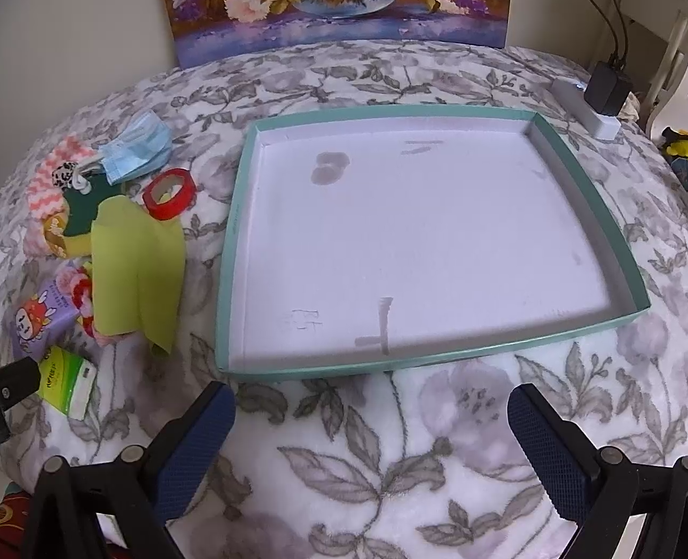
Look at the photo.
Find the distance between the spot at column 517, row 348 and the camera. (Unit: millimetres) Around 170 millimetres.
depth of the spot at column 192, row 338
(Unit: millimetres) Around 209 millimetres.
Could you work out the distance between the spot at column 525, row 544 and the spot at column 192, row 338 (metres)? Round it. Around 0.25 metres.
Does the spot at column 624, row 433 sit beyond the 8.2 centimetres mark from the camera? Yes.
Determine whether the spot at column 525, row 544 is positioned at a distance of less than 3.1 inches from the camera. No.
